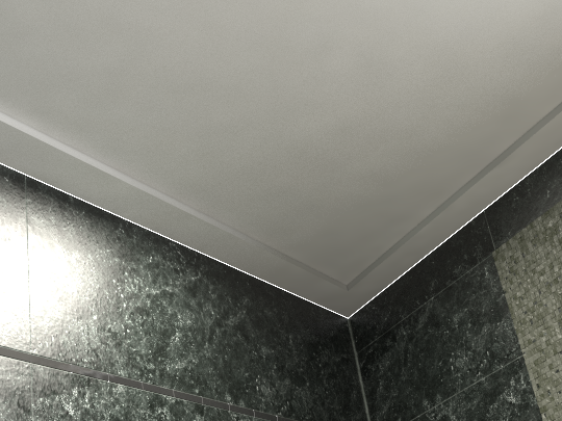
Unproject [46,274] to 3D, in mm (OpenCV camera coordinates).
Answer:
(-700, 195, 2769)

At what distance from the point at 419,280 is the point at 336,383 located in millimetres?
590

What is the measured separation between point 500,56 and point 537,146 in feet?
1.83

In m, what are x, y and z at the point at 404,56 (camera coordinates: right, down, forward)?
(0.37, -0.46, 2.69)

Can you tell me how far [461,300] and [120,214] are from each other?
1.40 meters

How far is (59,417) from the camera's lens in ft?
8.45

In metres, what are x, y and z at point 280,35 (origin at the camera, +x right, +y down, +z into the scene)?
(0.00, -0.48, 2.53)

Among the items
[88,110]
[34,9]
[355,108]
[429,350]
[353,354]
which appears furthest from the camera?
[353,354]

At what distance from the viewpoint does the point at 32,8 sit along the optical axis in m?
2.31

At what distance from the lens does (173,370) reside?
3.08m

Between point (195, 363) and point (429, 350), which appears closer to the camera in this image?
point (195, 363)

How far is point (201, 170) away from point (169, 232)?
0.37m

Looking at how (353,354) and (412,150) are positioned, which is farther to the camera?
(353,354)

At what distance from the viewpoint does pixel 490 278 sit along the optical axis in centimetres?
348

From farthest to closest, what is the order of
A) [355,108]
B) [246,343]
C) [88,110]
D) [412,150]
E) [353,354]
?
1. [353,354]
2. [246,343]
3. [412,150]
4. [355,108]
5. [88,110]

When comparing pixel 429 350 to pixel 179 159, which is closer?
pixel 179 159

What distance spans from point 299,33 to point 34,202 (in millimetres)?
990

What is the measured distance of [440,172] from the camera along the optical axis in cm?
331

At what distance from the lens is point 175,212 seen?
10.6 ft

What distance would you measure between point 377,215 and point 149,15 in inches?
57.0

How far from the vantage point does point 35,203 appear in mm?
2863

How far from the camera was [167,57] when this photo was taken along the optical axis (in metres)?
2.54

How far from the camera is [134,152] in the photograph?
115 inches
